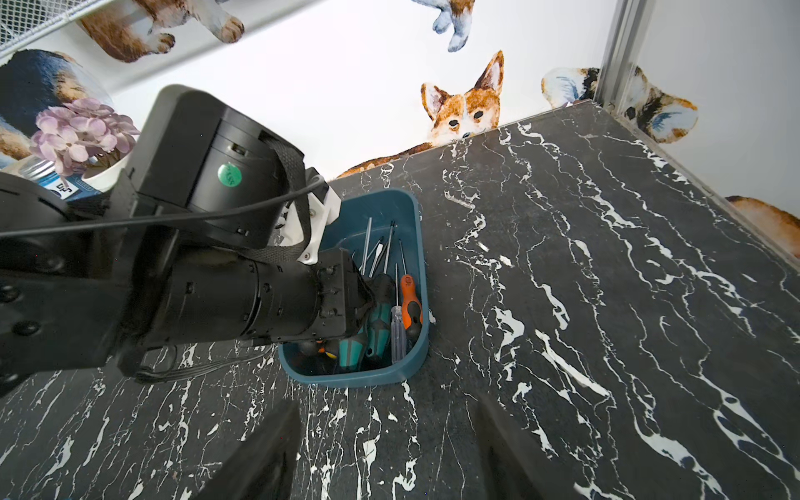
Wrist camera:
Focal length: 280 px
<question>What is the separation between the fingertips and the teal storage box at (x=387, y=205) (cm)? Return JSON.</question>
<answer>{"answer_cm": 34.6}</answer>
<question>What's the lateral misalignment of the screwdriver at (x=412, y=308) relative to the jaws (cm)? Return JSON. Use signs: + is right.</question>
<answer>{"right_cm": 2.6}</answer>
<question>How far does the screwdriver at (x=412, y=308) lie from the point of view of this shot (cm)? Return JSON.</question>
<answer>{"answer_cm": 32.0}</answer>
